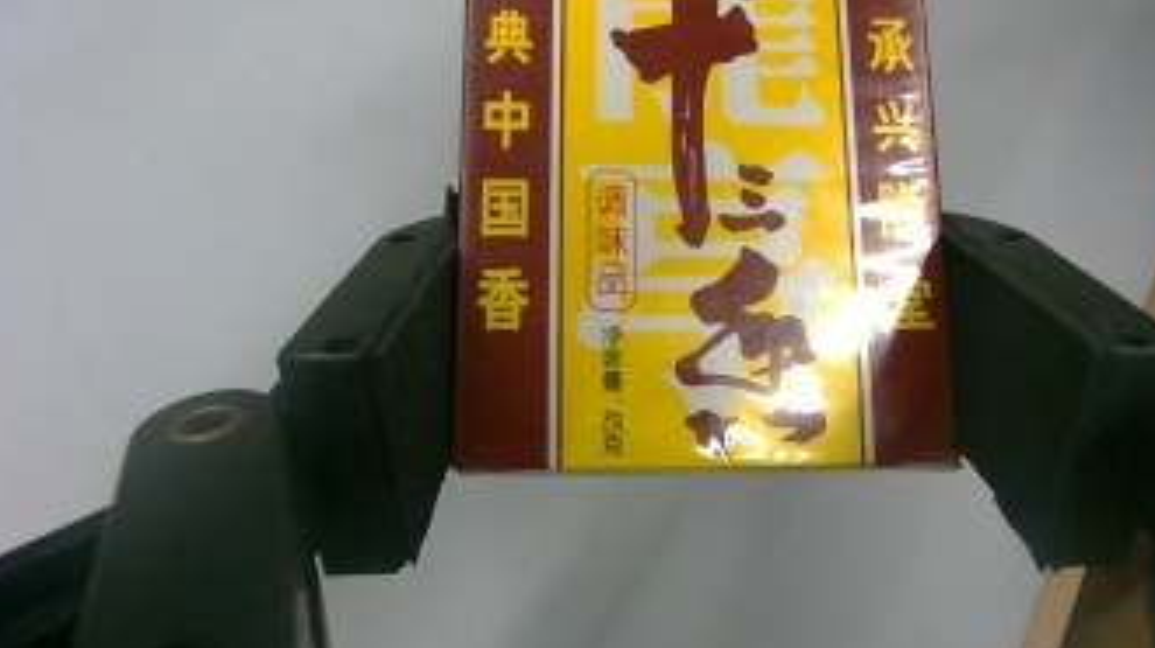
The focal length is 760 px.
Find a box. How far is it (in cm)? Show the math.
Pixel: (701, 288)
Edge pixels: (463, 176), (936, 176)
Apparent size = 936 - 463 = 473 px
True size: about 5.3 cm
Distance from the camera = focal length * true size / apparent size = 760 * 5.3 / 473 = 8.5 cm
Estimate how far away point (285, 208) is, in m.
0.194
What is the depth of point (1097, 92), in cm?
24.4
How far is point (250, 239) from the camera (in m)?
0.189
